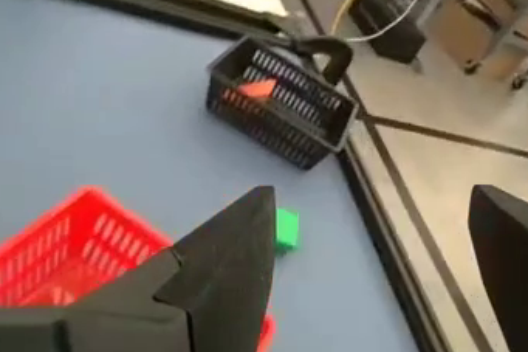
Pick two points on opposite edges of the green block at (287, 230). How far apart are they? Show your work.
Real span ~ 3.5 cm
Edges: (287, 210), (287, 250)
Span in pixels = 250 - 210 = 40 px
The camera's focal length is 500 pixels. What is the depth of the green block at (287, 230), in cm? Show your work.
Distance = focal length * real span / span in pixels = 500 * 3.5 / 40 = 43.8 cm
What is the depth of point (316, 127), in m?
0.593
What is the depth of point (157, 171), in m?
0.428
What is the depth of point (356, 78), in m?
2.647
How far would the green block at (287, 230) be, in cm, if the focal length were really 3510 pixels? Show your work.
Distance = focal length * real span / span in pixels = 3510 * 3.5 / 40 = 307.1 cm
